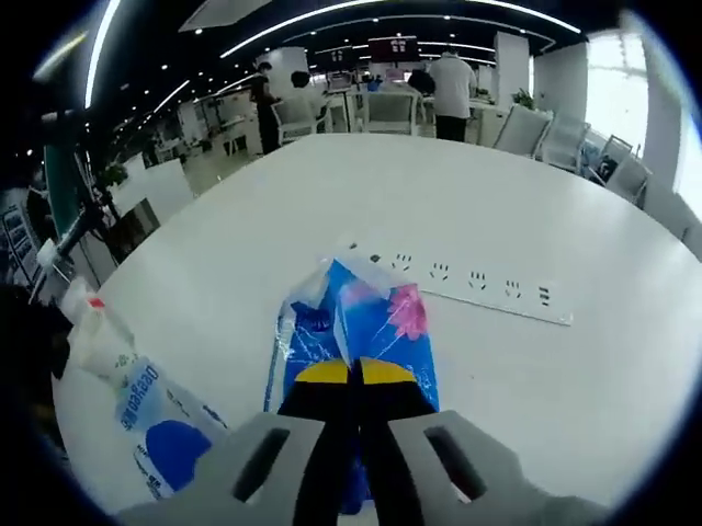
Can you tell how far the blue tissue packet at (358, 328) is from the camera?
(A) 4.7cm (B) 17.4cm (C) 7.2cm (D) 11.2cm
D

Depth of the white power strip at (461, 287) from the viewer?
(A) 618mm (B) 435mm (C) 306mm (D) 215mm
D

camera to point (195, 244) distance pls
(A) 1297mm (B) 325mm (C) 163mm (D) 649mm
B

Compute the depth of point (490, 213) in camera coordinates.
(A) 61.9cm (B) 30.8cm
B

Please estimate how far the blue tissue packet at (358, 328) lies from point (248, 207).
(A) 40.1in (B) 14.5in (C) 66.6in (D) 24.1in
B

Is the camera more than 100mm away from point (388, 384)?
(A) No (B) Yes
A

